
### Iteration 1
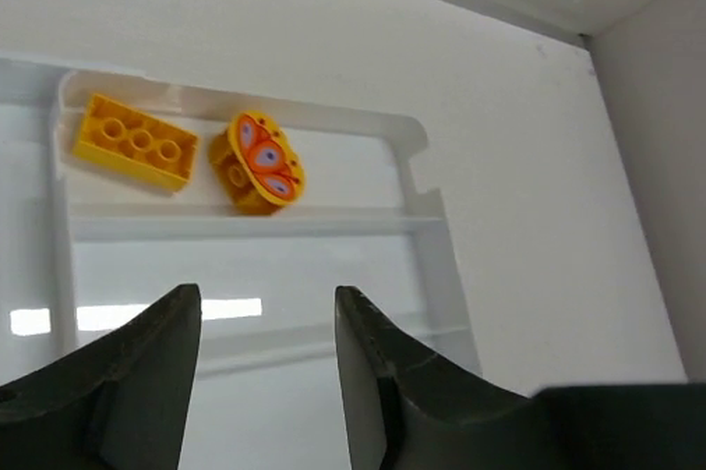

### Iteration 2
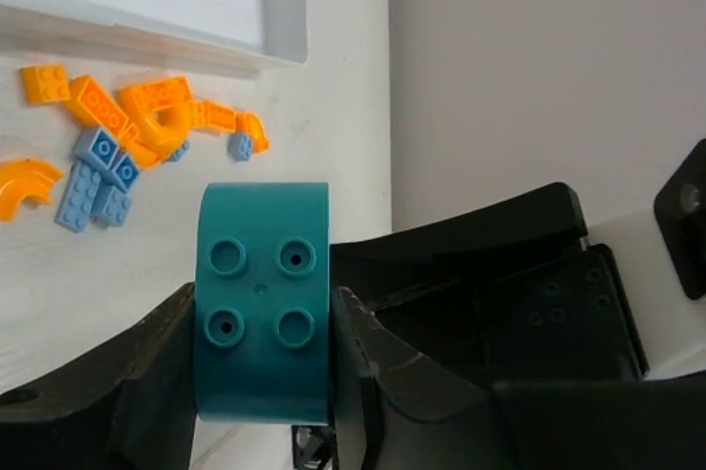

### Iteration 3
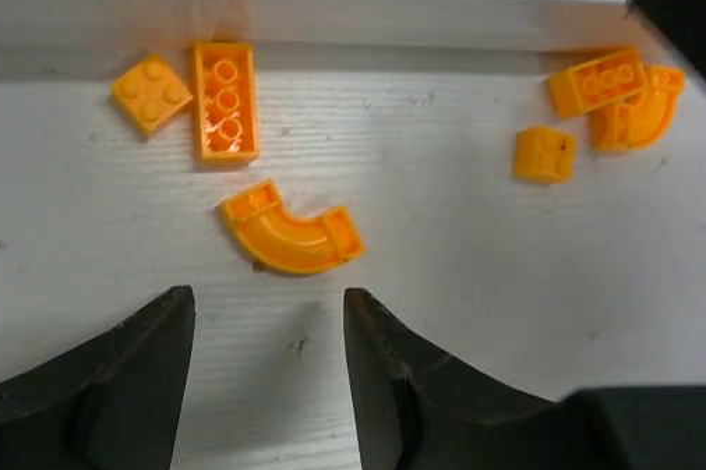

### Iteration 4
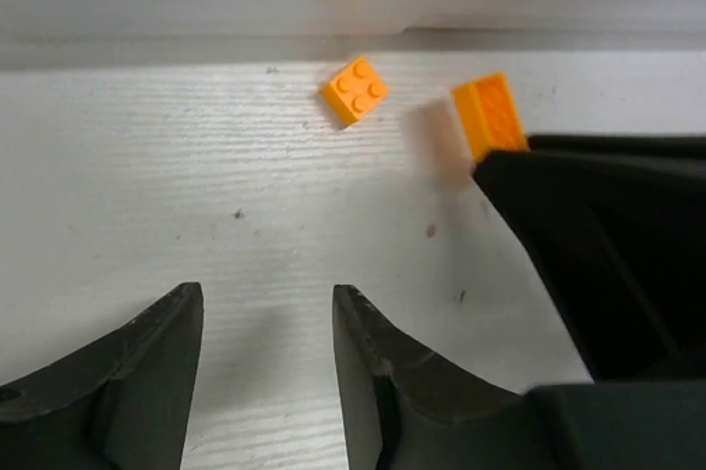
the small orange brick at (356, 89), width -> 0.8 in.
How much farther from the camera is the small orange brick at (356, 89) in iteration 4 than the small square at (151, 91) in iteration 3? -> 1.2 in.
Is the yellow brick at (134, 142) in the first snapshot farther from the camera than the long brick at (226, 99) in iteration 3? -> Yes.
